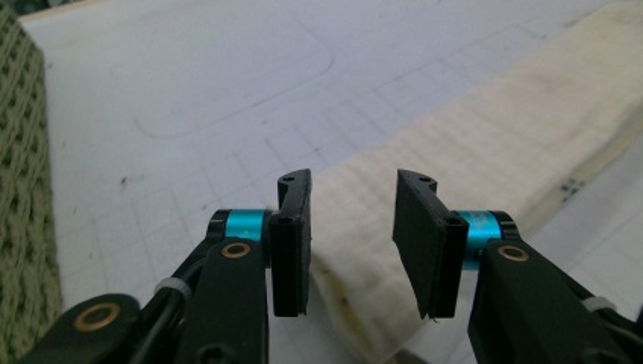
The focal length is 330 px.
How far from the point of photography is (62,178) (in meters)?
0.18

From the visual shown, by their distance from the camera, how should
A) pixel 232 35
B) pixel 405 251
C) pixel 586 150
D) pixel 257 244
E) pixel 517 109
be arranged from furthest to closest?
pixel 232 35
pixel 517 109
pixel 586 150
pixel 405 251
pixel 257 244

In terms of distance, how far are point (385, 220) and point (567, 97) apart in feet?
0.49

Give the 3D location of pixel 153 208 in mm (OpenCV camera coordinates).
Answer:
(-86, 13, 167)

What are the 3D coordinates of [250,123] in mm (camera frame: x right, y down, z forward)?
(-43, -36, 202)

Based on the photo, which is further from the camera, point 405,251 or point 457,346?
point 457,346

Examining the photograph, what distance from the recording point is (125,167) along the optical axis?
185mm

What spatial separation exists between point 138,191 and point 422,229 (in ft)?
0.50

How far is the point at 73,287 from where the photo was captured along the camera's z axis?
0.472 ft

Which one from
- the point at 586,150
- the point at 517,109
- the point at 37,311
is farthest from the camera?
the point at 517,109

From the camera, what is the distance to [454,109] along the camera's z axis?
0.20 metres

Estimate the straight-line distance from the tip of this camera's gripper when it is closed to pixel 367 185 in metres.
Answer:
0.06

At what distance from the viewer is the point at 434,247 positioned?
0.245 ft

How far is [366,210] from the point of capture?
0.531ft

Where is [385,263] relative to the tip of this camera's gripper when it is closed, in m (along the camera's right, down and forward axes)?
(0.019, 0.028, 0.032)

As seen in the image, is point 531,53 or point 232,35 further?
point 232,35

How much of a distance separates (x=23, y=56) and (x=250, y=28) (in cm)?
15.8

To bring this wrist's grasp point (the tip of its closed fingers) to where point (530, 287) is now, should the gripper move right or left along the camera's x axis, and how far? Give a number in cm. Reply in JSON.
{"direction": "right", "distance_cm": 2.8}

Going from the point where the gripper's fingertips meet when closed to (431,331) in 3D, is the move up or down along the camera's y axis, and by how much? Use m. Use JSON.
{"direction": "down", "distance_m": 0.051}

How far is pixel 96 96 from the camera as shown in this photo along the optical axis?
227mm

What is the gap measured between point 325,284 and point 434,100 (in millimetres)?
136

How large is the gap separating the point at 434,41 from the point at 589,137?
4.81 inches

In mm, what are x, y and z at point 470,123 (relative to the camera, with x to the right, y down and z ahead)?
(88, -35, 194)

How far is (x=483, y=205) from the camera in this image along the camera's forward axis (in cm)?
16.1

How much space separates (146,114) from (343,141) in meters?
0.13

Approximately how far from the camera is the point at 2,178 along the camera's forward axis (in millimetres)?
140

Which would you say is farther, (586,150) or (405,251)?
(586,150)
